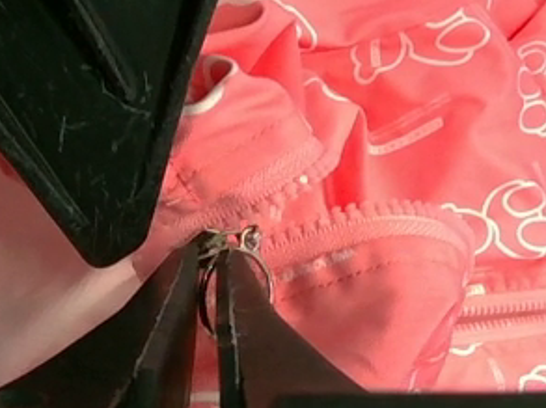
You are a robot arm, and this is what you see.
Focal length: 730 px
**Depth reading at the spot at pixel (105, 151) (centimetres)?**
~13.0 cm

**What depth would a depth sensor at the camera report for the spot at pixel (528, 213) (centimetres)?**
~35.0 cm

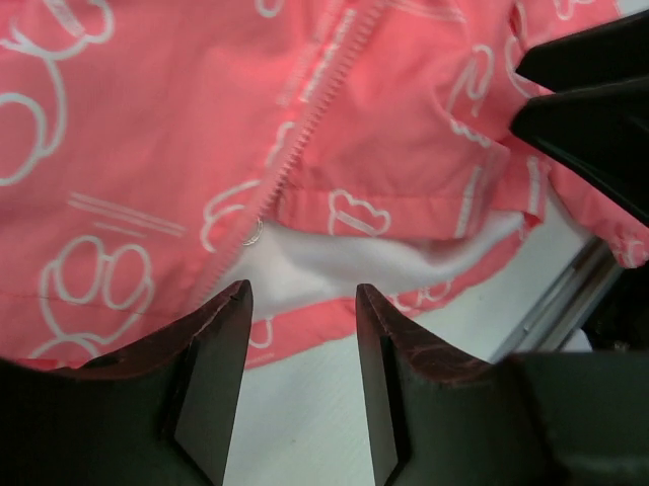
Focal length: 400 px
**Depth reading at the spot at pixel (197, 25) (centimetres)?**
~13.8 cm

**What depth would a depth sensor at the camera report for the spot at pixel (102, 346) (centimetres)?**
~14.8 cm

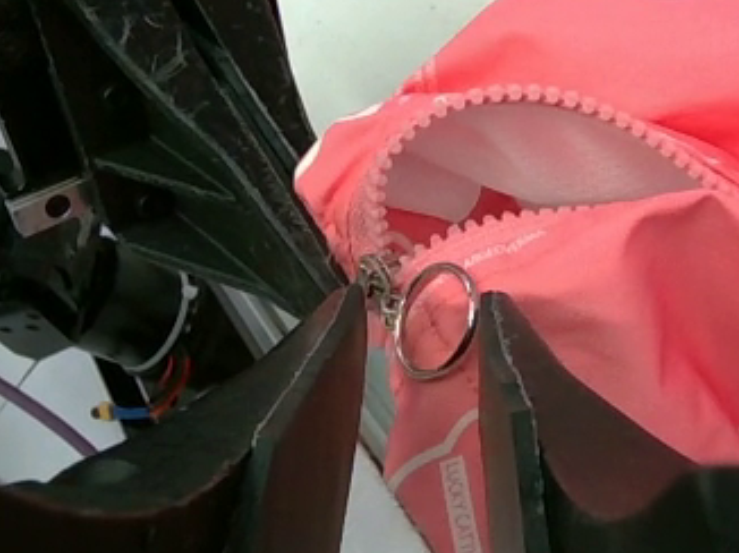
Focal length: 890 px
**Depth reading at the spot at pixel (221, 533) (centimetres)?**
~6.6 cm

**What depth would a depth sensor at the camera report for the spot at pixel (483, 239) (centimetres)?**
~16.3 cm

